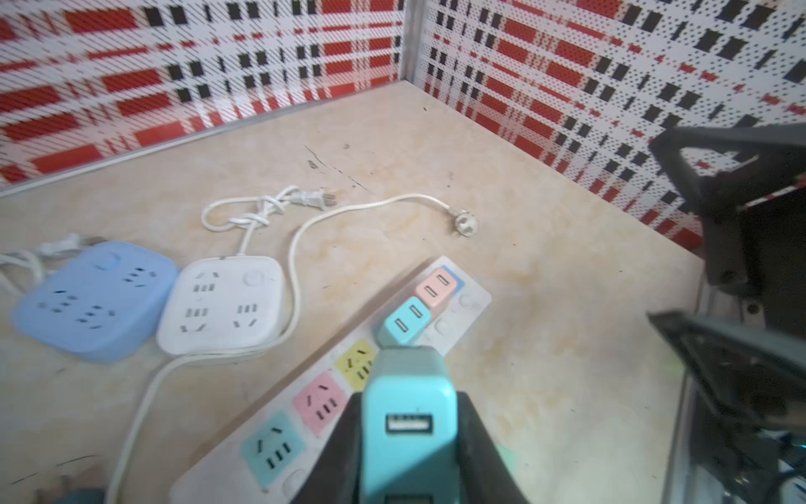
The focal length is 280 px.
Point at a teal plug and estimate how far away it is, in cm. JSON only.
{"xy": [407, 419], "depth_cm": 7.4}
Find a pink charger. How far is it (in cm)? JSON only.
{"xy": [438, 286], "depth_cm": 26.4}
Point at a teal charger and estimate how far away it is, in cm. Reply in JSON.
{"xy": [405, 320], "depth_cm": 23.9}
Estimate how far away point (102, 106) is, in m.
0.40
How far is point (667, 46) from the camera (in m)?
0.44
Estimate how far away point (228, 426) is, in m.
0.24
